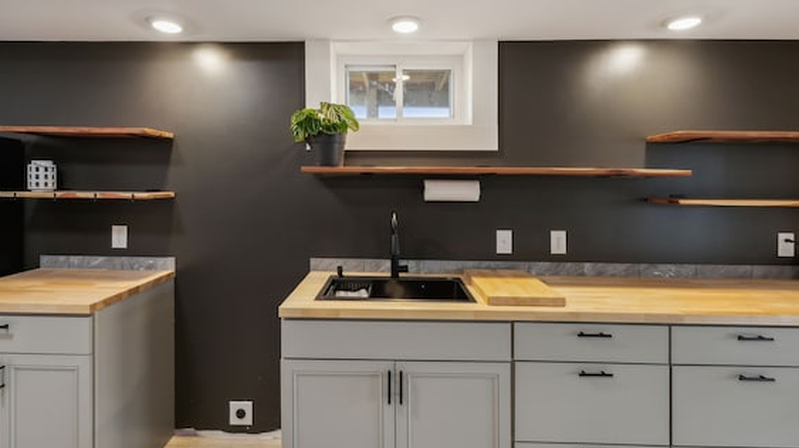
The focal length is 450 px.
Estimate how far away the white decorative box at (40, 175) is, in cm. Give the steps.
Edge pixels: (41, 159), (41, 191)
Physical span ~ 15.0 cm
Apparent span = 191 - 159 = 32 px
Depth = focal length * physical span / apparent span = 450 * 15.0 / 32 = 210.9 cm
